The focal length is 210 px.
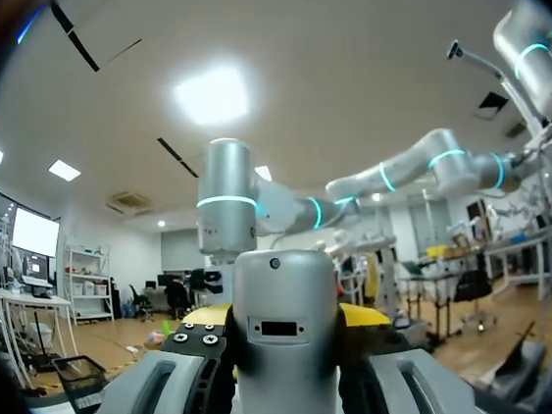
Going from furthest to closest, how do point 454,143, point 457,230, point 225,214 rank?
point 457,230 → point 454,143 → point 225,214

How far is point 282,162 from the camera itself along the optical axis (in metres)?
3.127

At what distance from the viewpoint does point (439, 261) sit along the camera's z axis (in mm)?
3157

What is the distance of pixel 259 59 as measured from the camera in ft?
4.782

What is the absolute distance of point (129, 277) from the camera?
4123 millimetres

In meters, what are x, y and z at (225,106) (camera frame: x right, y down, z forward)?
(-0.507, -0.998, 1.856)

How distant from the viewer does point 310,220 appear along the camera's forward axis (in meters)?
0.555

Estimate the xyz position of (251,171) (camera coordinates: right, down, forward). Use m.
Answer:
(-0.041, -0.060, 0.342)

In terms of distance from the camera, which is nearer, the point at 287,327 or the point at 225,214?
the point at 287,327

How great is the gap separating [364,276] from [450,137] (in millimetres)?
4575

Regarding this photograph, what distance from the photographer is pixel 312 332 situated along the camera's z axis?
0.071 m

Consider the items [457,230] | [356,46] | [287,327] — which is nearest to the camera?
[287,327]

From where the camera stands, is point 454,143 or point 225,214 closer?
point 225,214

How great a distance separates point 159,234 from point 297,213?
617.2 centimetres

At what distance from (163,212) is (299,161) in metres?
3.308

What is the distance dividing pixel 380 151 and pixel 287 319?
3412mm

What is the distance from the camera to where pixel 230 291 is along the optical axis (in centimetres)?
26.1

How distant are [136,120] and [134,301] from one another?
14.443 feet

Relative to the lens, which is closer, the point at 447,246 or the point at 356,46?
the point at 356,46

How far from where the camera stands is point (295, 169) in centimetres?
335.0

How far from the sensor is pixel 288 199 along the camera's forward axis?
1.326 feet

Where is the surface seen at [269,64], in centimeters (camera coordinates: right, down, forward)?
(-8.2, -125.7, 151.8)

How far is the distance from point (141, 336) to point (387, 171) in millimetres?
3929
